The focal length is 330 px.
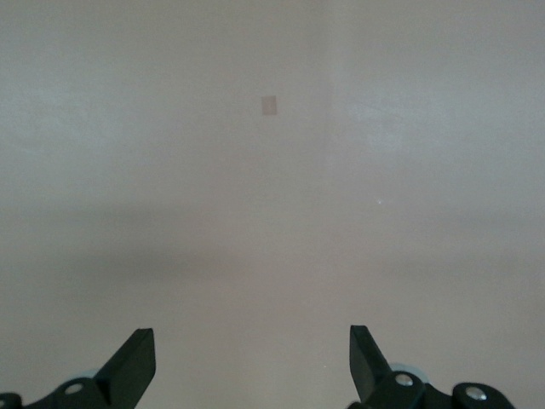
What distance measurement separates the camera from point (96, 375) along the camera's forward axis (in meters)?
0.11

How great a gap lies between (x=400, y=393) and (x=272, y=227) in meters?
0.47

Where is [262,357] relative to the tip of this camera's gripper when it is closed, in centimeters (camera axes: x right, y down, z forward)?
(-1.2, 20.9, 43.3)

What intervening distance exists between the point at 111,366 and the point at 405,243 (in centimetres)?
53.7

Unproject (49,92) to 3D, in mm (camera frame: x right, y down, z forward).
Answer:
(-352, -181, 511)

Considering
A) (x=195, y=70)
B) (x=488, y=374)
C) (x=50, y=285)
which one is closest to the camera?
(x=195, y=70)

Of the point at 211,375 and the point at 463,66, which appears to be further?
the point at 211,375

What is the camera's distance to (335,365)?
23.79 inches

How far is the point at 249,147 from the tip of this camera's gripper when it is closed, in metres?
0.41

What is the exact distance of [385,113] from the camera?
534 millimetres

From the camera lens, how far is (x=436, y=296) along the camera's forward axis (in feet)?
1.93

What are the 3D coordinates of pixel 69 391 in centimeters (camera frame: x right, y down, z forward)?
(-6.4, 5.7, 10.2)

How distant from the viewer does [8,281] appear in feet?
1.82

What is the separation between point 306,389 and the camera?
2.003 ft

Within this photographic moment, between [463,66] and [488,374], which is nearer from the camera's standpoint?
[463,66]

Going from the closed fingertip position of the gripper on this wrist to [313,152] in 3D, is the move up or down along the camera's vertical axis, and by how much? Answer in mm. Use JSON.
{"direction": "up", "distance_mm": 153}

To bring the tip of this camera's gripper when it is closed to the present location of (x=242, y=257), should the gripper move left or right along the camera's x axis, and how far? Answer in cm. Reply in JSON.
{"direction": "left", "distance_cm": 4.6}

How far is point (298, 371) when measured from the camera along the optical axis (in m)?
0.60

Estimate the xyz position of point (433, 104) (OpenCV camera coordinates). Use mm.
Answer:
(259, -169, 534)

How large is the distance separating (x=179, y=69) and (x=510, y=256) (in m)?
0.65

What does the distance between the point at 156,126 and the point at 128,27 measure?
15.2 cm

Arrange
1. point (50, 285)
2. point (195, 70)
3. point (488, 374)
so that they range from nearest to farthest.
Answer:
1. point (195, 70)
2. point (50, 285)
3. point (488, 374)

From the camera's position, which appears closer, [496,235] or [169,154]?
[169,154]

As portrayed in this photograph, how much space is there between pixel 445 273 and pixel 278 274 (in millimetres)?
298

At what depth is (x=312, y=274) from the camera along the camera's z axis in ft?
1.89

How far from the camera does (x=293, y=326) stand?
590mm

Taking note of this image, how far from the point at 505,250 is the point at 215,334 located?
1.756ft
